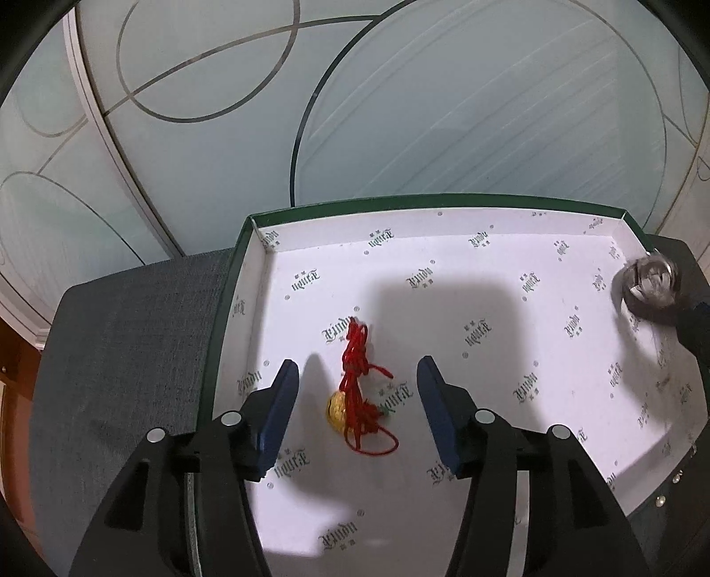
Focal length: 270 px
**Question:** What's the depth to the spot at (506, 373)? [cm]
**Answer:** 12.7 centimeters.

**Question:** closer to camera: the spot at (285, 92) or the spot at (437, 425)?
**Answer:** The spot at (437, 425).

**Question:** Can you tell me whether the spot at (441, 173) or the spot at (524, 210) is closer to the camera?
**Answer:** The spot at (524, 210).

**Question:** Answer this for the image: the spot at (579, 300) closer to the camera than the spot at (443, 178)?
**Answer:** Yes.

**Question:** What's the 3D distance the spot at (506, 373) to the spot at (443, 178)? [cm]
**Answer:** 16.7 centimeters.

